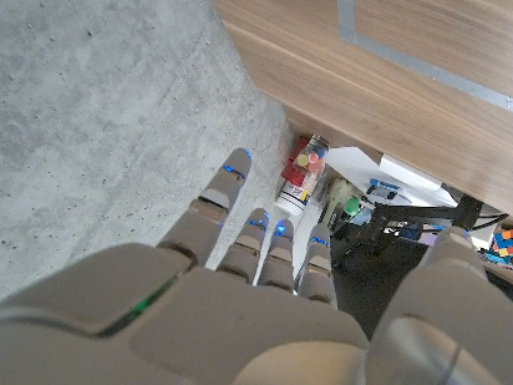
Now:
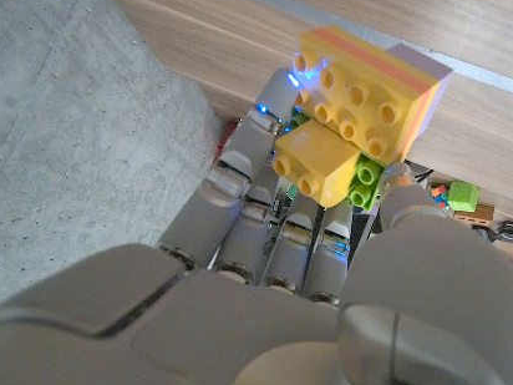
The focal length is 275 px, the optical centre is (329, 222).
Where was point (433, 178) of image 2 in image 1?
[507, 221]
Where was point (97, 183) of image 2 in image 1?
[189, 187]
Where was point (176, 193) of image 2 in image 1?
[247, 198]
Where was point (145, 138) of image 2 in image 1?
[231, 150]
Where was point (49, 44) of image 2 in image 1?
[175, 72]
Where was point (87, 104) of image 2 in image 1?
[194, 120]
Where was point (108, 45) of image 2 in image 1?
[217, 71]
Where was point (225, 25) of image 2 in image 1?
[322, 62]
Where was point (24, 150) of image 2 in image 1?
[144, 158]
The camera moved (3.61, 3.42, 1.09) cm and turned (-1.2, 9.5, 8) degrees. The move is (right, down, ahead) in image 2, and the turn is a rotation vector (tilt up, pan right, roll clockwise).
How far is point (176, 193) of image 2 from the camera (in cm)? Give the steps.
Same point in image 1: (247, 198)
Lens distortion: small
Without the rotation = (247, 198) rotated by (1.2, -9.5, -8) degrees = (191, 206)
Disparity in x = 191 - 176 = 15 px
Pixels from centre = 191 - 329 = -138 px
Depth = (focal length * move right - pixels from centre * move ahead) / disparity = (275 * 3.61 - (-138) * 1.09) / 15 = (992.75 - (-150.42)) / 15 = 1143.17 / 15 = 76.2 cm
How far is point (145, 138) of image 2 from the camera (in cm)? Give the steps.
Same point in image 1: (231, 150)
Lens distortion: small, but non-square pixels can throw off triangulation
Depth by eye: about 57.8 cm
